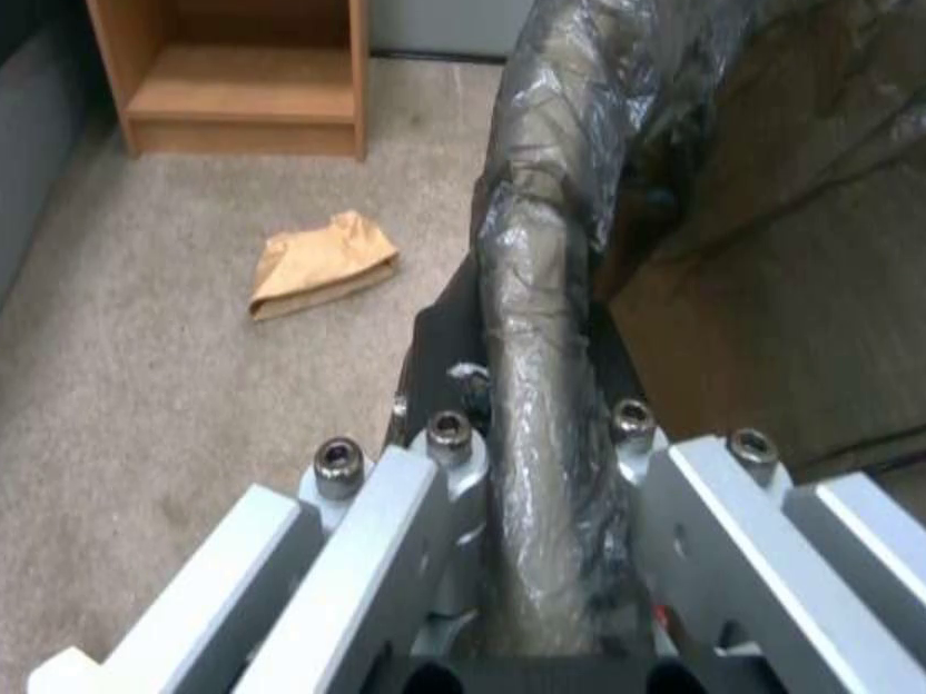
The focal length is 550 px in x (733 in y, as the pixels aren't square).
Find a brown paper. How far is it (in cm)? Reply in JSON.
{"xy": [316, 267], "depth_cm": 70.4}
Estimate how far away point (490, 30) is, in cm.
111.4
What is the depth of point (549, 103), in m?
0.128
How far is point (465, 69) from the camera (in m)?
1.132
